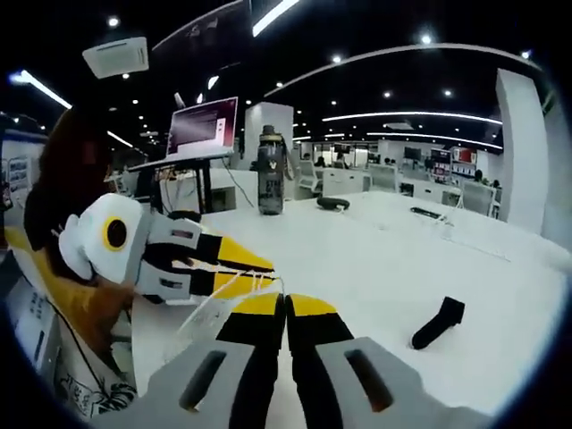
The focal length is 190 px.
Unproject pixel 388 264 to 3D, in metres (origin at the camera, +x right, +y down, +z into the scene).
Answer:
(0.169, 0.084, 0.268)

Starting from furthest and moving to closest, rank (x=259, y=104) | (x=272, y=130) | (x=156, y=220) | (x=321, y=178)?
1. (x=259, y=104)
2. (x=321, y=178)
3. (x=272, y=130)
4. (x=156, y=220)

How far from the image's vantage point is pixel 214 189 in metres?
2.09

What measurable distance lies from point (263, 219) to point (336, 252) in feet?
0.78

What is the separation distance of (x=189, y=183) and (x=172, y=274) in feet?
6.00

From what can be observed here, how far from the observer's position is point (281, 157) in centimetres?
49.7

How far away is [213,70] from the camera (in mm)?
553

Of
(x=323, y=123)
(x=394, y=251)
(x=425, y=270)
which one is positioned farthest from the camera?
(x=323, y=123)

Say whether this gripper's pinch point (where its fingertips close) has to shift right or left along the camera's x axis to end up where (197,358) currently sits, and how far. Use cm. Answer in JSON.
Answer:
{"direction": "left", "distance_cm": 4.1}

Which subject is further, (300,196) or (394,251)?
(300,196)

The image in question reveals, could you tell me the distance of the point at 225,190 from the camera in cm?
216.2

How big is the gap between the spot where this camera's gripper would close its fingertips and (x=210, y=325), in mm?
102

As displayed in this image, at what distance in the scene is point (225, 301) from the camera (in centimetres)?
18.8

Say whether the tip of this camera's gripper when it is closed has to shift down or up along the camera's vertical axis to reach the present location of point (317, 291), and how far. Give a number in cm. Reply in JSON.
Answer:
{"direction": "down", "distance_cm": 3.9}

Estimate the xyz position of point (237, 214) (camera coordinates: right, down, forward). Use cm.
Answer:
(-14.0, 0.3, 54.3)

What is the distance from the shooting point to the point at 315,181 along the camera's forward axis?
10.786ft

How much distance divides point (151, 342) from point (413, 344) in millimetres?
238

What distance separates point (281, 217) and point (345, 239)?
0.675 feet

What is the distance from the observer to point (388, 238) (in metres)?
0.38

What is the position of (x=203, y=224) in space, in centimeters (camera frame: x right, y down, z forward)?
(-20.7, 3.0, 44.7)

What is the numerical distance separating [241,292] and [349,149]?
536.9 centimetres

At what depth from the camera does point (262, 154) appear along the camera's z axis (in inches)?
19.20

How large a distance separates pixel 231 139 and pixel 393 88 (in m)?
4.21

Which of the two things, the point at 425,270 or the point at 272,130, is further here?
the point at 272,130

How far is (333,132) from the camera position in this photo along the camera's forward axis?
16.717 ft

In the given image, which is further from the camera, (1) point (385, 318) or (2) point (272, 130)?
(2) point (272, 130)

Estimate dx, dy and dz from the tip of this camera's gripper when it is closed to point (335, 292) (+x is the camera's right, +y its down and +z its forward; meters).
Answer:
(0.050, 0.041, 0.080)
